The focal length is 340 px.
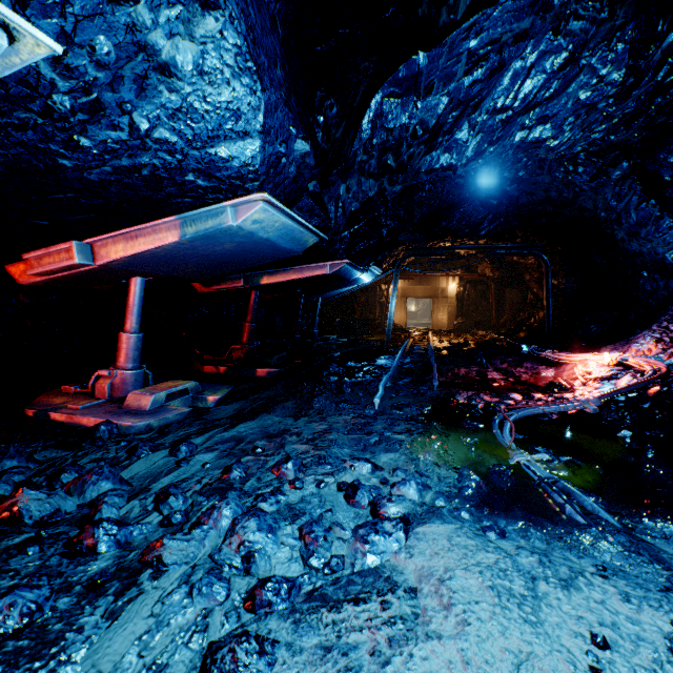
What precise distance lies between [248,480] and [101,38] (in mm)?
2712

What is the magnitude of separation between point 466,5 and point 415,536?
4.95 meters

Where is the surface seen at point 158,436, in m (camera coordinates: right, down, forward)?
(-1.75, 0.98, 3.29)

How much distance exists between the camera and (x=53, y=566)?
5.41ft

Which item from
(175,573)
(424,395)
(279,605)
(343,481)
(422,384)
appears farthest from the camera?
(422,384)

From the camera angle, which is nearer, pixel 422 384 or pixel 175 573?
pixel 175 573

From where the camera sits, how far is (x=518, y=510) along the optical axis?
2361mm

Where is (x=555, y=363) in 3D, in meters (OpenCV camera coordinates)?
(4.65, 0.57, 7.13)

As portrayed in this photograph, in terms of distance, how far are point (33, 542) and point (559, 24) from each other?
5772 millimetres

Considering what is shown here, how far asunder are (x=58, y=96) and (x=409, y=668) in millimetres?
2906

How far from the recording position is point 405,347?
11.0 meters

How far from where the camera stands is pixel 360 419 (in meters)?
4.09

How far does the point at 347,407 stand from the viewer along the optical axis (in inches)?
180

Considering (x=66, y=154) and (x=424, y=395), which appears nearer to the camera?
(x=66, y=154)

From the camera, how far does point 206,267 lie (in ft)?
13.8

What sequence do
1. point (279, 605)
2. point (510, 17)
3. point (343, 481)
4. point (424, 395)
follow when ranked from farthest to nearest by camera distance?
1. point (424, 395)
2. point (510, 17)
3. point (343, 481)
4. point (279, 605)

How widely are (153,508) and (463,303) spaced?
23183 mm

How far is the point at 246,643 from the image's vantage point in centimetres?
131

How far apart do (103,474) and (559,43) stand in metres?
5.50

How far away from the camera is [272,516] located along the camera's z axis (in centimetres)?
212

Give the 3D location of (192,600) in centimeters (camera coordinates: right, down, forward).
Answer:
(-65, 120, 152)

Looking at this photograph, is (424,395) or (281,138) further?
(424,395)

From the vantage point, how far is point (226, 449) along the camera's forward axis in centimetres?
314
